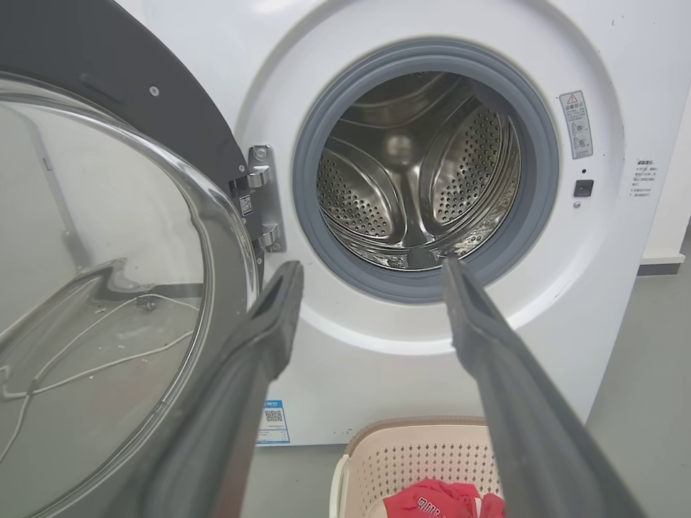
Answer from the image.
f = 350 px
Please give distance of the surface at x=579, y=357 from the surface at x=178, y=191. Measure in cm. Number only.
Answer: 58.5
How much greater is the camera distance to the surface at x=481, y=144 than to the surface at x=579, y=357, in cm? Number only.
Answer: 24.3
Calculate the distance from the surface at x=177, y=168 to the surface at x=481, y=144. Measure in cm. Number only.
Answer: 67.7
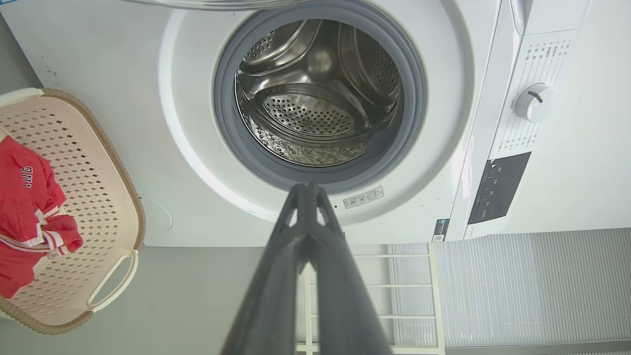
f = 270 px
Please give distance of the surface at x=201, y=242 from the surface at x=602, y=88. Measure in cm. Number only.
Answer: 80.5
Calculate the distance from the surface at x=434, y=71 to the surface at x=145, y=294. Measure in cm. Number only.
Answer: 81.9
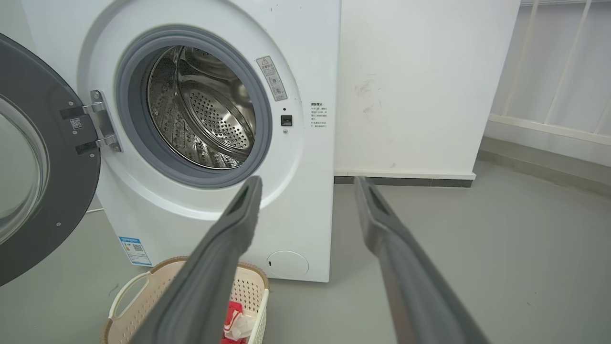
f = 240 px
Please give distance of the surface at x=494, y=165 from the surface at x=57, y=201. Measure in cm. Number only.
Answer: 179.0
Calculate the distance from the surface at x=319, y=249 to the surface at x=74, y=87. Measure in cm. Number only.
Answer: 64.2
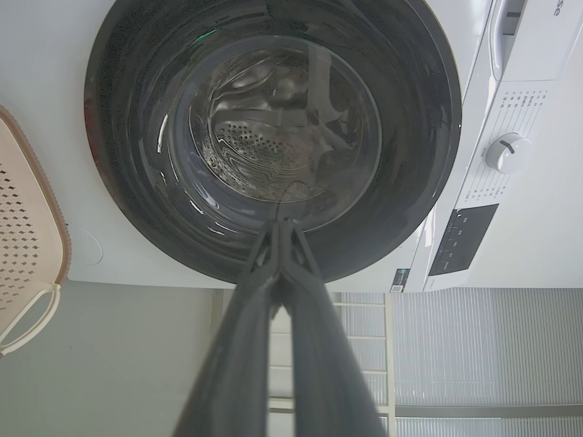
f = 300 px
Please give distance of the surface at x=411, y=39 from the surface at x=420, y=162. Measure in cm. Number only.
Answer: 15.4
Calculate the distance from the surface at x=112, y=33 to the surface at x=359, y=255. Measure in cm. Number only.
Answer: 45.1
